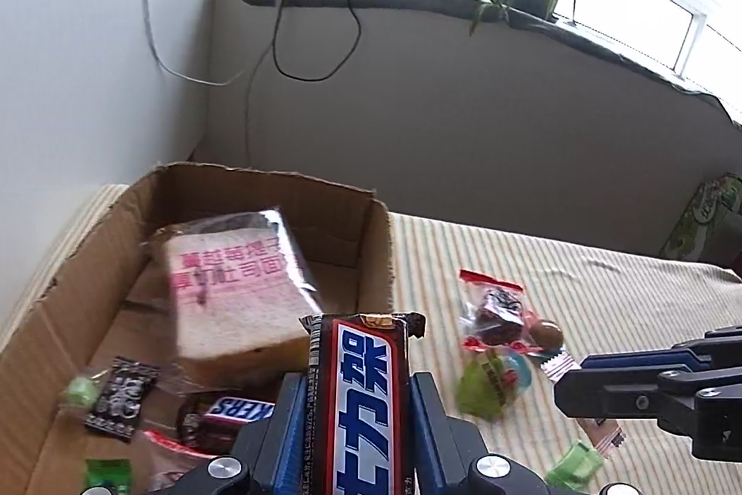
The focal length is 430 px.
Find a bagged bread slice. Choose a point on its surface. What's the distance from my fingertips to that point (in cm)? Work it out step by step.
Where the fingertips would meet: at (357, 386), depth ≈ 13.1 cm
Bagged bread slice: at (239, 283), depth ≈ 23.7 cm
Forward = object depth - fingertip depth = 23.7 - 13.1 = 10.6 cm
Right of the fingertips ≈ -6.6 cm
Down from the fingertips ≈ -2.9 cm
Total distance = √(forward² + right² + down²) = √(10.6² + (-6.6)² + (-2.9)²) = 12.8 cm
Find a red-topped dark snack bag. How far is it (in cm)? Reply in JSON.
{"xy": [497, 315], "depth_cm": 27.6}
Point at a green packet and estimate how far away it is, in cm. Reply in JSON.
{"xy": [113, 474], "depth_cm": 16.6}
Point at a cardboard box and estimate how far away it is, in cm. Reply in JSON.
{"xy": [20, 455], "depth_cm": 14.7}
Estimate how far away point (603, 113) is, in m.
0.70
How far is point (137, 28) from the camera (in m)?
0.36
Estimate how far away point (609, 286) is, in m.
0.38
